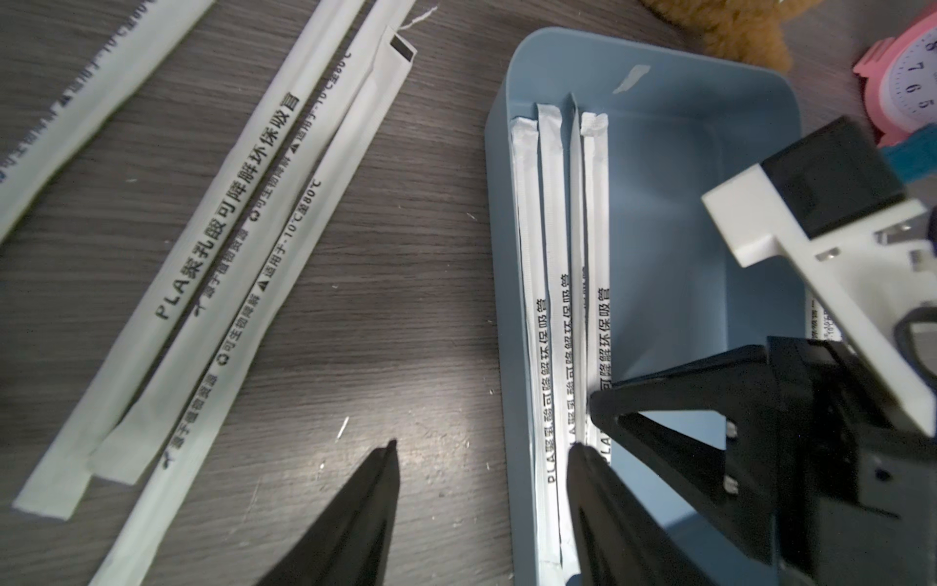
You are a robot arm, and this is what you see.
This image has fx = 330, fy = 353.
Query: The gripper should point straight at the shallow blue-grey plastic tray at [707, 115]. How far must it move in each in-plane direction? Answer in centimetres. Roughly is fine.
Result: right 14, up 8
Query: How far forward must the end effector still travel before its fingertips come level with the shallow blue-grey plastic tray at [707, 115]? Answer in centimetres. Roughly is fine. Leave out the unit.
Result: 16
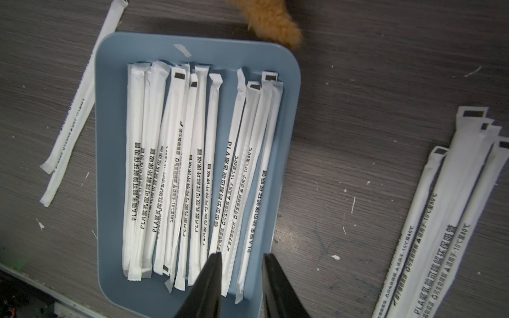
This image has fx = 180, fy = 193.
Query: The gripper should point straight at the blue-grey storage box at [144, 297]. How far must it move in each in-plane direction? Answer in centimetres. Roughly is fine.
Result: left 12, down 14
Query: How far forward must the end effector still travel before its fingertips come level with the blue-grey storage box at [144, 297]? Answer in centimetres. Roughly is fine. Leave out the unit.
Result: 6
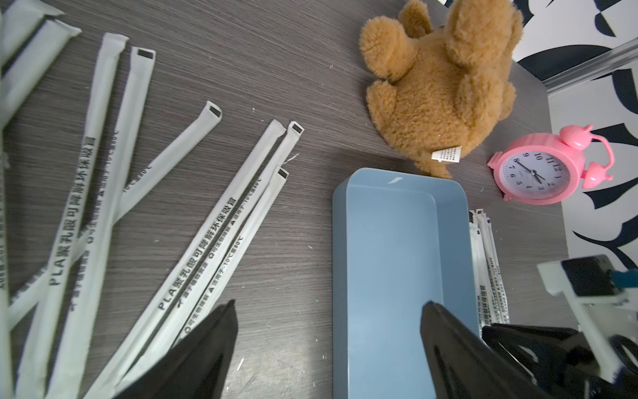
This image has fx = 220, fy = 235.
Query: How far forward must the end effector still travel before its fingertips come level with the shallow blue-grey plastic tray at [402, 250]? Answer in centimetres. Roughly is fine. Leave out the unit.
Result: 15
